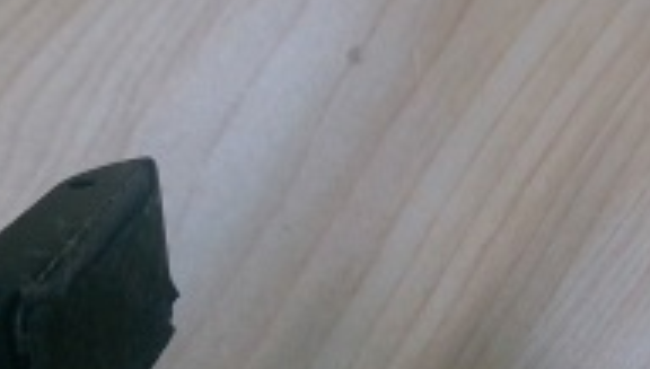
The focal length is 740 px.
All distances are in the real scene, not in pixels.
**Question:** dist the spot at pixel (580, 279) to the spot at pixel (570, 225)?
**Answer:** 1.1 cm

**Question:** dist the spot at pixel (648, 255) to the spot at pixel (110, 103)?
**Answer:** 11.1 cm

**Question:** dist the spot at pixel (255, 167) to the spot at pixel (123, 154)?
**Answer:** 2.5 cm

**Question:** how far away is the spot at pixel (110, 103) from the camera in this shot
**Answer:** 15.1 cm

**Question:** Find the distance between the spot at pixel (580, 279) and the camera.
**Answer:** 13.7 cm

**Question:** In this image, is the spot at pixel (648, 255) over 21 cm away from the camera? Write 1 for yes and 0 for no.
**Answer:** 0

